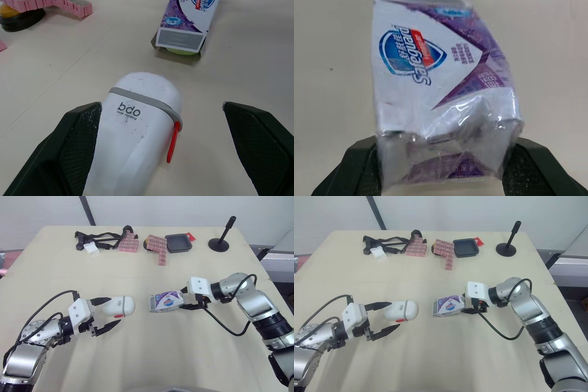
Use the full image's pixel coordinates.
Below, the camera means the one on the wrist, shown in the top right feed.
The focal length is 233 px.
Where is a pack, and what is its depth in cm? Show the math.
Pixel: (439, 82)
Edge pixels: (374, 88), (511, 77)
Size in the image = sqrt((511 - 374)**2 + (88 - 77)**2) = 137 px
Actual size ~ 5.3 cm
Depth = focal length * actual size / size in the image = 233 * 5.3 / 137 = 9.0 cm
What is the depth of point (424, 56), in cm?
9.5
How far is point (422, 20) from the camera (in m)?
0.111
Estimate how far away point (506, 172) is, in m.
0.090
